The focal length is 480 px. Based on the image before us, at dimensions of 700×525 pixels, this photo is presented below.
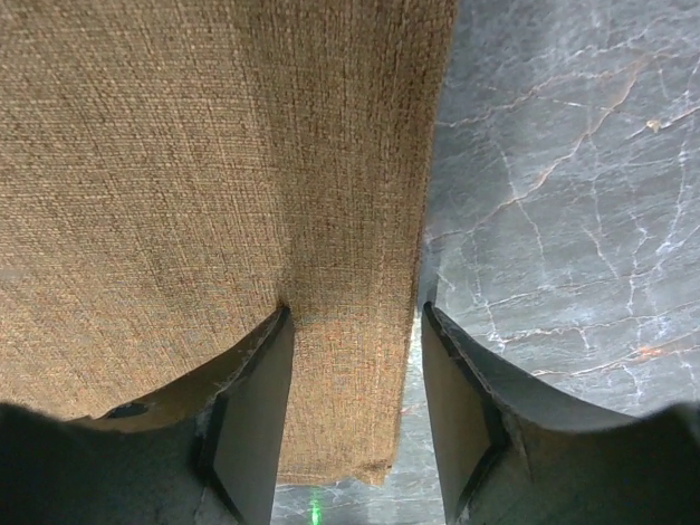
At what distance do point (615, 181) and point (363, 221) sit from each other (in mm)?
64

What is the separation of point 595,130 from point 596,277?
53 mm

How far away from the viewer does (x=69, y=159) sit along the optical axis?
11.0 cm

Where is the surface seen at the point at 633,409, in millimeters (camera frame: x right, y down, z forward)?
(123, 63, 204)

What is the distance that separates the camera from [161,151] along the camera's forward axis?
109 mm

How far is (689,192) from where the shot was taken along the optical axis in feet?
0.40

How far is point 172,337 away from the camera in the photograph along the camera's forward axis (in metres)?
0.16

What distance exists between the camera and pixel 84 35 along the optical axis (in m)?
0.09

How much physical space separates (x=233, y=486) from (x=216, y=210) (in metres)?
0.07

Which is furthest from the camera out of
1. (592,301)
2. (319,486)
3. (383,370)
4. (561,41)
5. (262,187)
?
(319,486)

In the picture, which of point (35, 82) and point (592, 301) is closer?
point (35, 82)

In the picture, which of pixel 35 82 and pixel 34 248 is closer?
pixel 35 82

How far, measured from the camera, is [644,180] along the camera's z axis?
11.8cm

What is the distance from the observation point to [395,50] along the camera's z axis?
0.09m

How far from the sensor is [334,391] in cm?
18.5

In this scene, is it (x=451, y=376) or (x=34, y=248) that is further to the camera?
(x=34, y=248)

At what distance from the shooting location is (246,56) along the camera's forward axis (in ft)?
0.31

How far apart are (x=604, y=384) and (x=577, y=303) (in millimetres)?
58

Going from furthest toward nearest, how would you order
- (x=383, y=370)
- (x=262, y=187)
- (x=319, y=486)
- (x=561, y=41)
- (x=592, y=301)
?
(x=319, y=486)
(x=383, y=370)
(x=592, y=301)
(x=262, y=187)
(x=561, y=41)

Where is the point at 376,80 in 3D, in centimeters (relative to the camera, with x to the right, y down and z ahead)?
(0.6, -3.7, 9.8)

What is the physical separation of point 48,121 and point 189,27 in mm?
39

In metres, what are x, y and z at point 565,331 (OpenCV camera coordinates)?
(0.073, 0.023, 0.161)

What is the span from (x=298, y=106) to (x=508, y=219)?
62 millimetres
